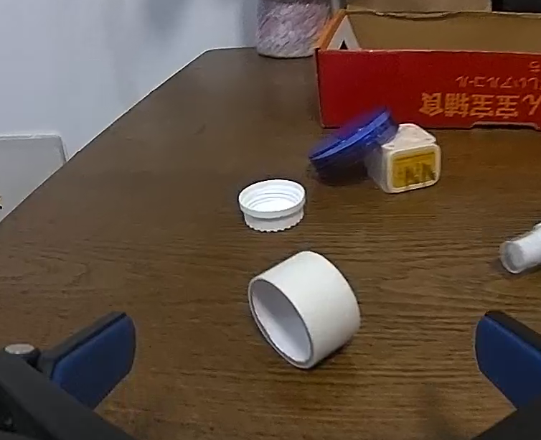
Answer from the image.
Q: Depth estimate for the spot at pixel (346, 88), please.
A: 43.8 cm
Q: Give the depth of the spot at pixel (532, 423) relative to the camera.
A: 6.9 cm
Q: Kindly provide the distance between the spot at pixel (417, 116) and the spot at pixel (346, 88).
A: 6.5 cm
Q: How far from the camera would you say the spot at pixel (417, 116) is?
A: 43.8 cm
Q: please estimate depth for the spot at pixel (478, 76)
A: 40.5 cm
